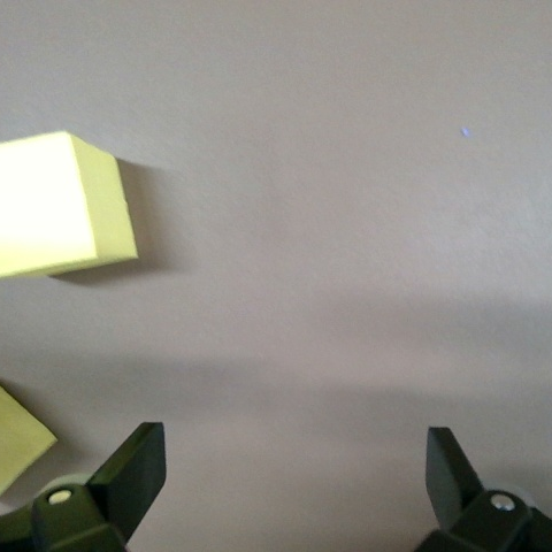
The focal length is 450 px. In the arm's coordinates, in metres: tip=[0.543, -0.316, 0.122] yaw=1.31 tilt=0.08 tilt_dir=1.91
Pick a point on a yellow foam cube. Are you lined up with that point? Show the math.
Yellow foam cube: at (40, 198)
Where the gripper would land: (296, 367)
Error right in the image ≈ -0.125 m
Error up in the image ≈ 0.103 m
Image right, in the arm's axes = (cos(yaw), sin(yaw)) = (cos(1.31), sin(1.31)) = (0.258, 0.966)
Image up, in the arm's axes = (-sin(yaw), cos(yaw)) = (-0.966, 0.258)
Move = error right × image right + error up × image up = -0.125 × (0.258, 0.966) + 0.103 × (-0.966, 0.258) = (-0.132, -0.094) m
Goal = tip + move = (0.543, -0.316) + (-0.132, -0.094) = (0.411, -0.410) m
Length of the move = √((-0.132)² + (-0.094)²) = 0.162 m
Lined up (within 0.02 m)? 0.162 ≥ 0.02, so no
